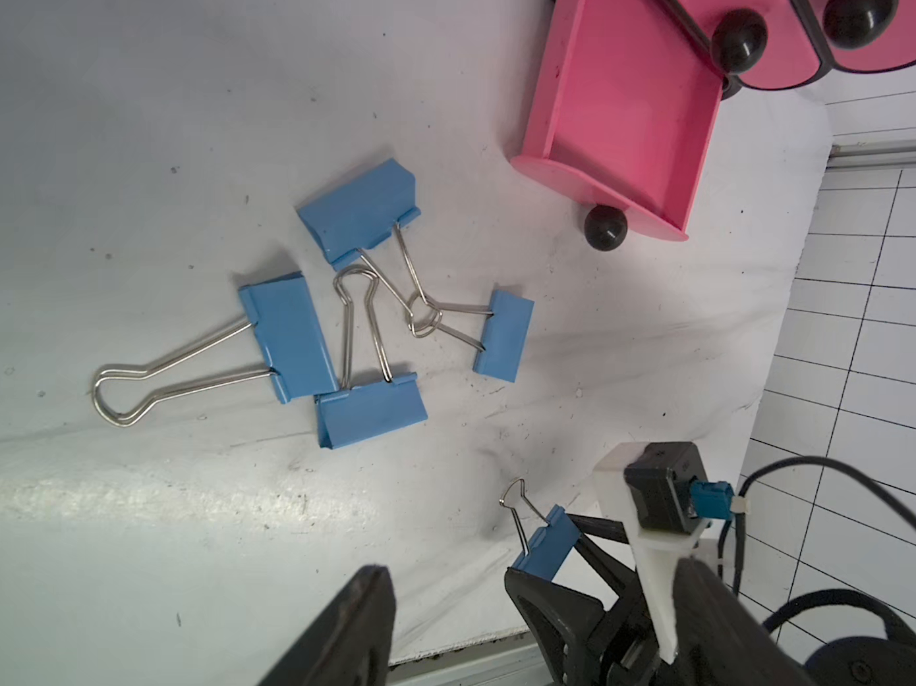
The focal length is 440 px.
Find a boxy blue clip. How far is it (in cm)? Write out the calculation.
Location: (351, 218)
Opposite edges: (316, 241), (415, 185)
Size in pixels = sqrt((415 - 316)^2 + (241 - 185)^2) = 114 px
True size: about 5.1 cm
Distance from the camera = focal length * true size / size in pixels = 440 * 5.1 / 114 = 19.7 cm
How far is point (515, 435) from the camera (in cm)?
32.3
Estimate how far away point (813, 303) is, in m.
0.77
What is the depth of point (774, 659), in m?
0.07
